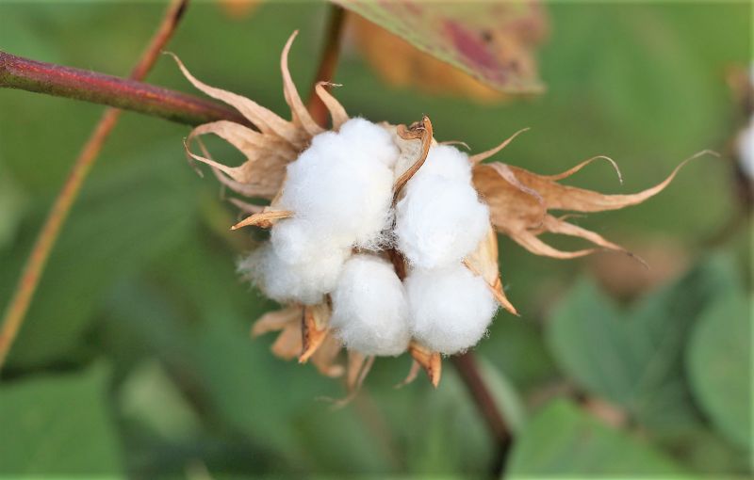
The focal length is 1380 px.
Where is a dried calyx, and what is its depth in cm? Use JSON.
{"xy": [384, 232], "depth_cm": 34.1}
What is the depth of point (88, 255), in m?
0.499
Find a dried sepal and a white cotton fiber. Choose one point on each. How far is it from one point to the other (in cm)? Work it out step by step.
Dried sepal: at (545, 195), depth ≈ 35.0 cm
White cotton fiber: at (344, 184), depth ≈ 33.4 cm
Offset across the image ≈ 5.1 cm
Depth offset = 35.0 − 33.4 = 1.6 cm
Total distance = √(offset across the image² + depth offset²) = √(5.1² + 1.6²) = 5.3 cm
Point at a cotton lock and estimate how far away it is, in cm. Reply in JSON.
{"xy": [370, 308], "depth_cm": 33.0}
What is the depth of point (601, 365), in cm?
51.4
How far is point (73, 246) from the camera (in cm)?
50.4
